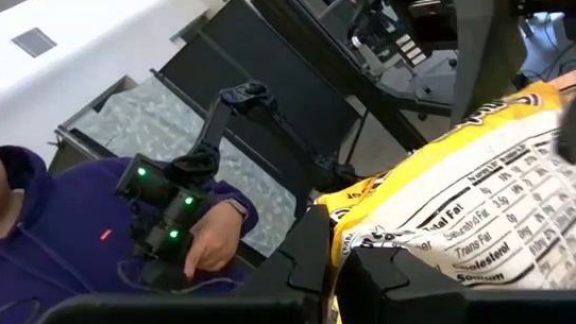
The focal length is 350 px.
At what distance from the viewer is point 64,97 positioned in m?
3.47

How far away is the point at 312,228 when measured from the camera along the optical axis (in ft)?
0.29

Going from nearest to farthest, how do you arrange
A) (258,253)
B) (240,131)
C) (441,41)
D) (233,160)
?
(441,41) < (258,253) < (233,160) < (240,131)

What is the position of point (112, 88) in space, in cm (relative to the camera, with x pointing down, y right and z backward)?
(-77.0, -184.4, -369.1)

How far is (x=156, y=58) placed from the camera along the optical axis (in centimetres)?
396.1

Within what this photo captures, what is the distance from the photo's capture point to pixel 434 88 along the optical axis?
2832mm

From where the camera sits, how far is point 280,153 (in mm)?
3206

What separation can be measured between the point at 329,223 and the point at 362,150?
3.25 metres

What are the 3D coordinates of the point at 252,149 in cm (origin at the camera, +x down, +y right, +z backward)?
(-11.4, -31.3, -309.0)

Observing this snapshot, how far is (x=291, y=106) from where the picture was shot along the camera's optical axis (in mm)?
3263

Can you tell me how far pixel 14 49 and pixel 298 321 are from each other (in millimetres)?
4427

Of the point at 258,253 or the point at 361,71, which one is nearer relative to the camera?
the point at 361,71

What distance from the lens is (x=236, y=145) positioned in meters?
2.98

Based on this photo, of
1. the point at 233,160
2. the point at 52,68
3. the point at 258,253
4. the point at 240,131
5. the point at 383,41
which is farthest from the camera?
the point at 52,68

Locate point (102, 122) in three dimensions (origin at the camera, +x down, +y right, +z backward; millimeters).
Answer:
(-243, -1142, -2168)

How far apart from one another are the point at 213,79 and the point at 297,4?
2.59 meters

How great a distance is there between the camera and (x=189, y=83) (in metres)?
2.94

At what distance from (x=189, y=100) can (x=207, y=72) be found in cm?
31.7

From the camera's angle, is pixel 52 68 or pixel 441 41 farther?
pixel 52 68

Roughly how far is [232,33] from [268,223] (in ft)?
5.75

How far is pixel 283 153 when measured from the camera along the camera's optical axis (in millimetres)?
3218

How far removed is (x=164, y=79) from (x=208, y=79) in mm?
366

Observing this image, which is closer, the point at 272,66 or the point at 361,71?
the point at 361,71
